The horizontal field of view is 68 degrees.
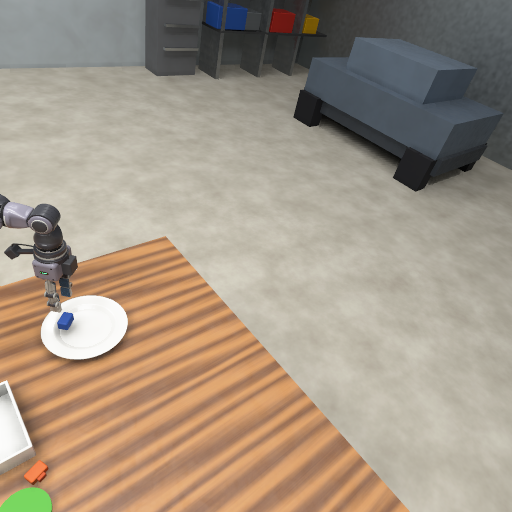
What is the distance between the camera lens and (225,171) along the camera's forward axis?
11.637 ft

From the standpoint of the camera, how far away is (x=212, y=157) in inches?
145.86

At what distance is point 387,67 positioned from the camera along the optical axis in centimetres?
403.6

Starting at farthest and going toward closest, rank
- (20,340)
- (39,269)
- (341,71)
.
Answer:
1. (341,71)
2. (20,340)
3. (39,269)

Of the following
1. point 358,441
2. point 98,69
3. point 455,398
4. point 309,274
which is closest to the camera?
point 358,441

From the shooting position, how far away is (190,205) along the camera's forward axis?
303.0 centimetres

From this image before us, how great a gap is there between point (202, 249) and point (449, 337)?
1.733 meters

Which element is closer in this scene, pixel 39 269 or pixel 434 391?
pixel 39 269

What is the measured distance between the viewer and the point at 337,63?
4.546 metres

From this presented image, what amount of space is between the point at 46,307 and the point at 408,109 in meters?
3.870

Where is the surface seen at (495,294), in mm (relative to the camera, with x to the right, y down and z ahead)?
(1827, 294, 2912)

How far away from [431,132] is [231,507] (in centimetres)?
387.0

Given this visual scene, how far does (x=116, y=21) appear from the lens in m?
4.799

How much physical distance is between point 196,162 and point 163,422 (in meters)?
2.998

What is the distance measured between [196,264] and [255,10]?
15.669 feet

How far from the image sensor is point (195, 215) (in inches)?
115.84

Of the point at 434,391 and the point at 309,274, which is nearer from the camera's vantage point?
the point at 434,391

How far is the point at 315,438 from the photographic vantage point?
2.979 feet

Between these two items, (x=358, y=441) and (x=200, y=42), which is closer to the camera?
(x=358, y=441)

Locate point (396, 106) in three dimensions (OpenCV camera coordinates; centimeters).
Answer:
(144.9, -154.2, 393.7)

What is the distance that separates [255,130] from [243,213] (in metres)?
1.716

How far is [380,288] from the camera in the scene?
2708 millimetres

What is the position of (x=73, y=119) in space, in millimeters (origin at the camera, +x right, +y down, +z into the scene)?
(-1793, -1341, 3750)
